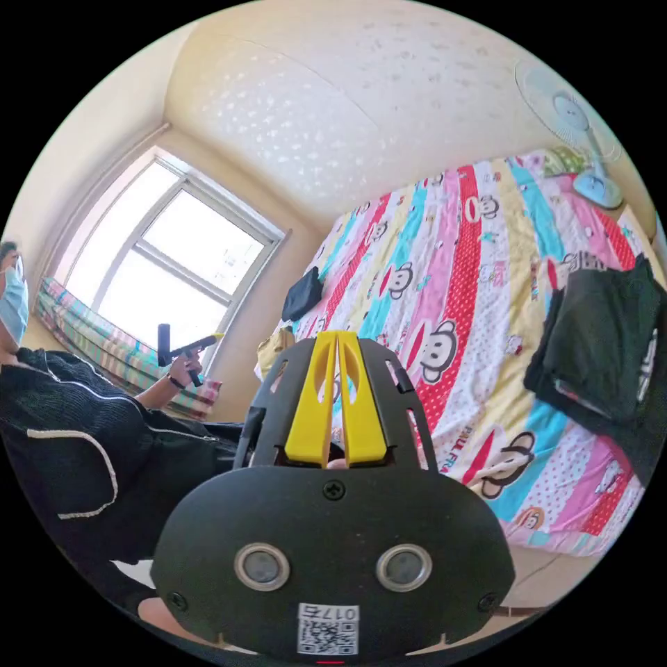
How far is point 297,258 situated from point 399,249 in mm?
1266

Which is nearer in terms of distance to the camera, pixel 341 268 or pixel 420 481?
pixel 420 481

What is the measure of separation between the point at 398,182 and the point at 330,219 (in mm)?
792

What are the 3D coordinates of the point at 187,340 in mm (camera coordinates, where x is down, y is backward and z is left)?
(8, -1439, 1305)

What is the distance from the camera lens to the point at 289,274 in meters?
1.748

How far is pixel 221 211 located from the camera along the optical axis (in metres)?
1.456

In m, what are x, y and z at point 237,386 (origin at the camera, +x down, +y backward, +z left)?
(0.418, -1.556, 0.841)

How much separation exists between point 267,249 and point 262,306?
0.626 meters

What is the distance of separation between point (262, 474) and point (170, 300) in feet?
6.317

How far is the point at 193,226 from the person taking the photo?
1.343 m

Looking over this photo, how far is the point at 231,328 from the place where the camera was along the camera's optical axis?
1505 millimetres

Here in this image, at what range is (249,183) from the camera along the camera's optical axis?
1.381m

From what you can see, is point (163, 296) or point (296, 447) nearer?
point (296, 447)

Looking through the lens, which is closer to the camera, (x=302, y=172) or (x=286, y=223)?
(x=302, y=172)

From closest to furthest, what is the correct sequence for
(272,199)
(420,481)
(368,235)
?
(420,481) → (368,235) → (272,199)

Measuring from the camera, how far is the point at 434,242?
635mm

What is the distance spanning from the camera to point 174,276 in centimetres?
130.3

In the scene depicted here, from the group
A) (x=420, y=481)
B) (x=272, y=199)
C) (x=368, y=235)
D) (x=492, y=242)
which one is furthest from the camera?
(x=272, y=199)

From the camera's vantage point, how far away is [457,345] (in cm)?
42.2

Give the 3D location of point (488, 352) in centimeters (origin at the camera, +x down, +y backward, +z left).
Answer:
(3.0, -35.3, -35.1)

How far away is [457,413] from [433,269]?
0.468 m

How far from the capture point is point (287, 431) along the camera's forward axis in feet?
0.212

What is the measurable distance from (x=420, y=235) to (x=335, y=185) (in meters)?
0.988
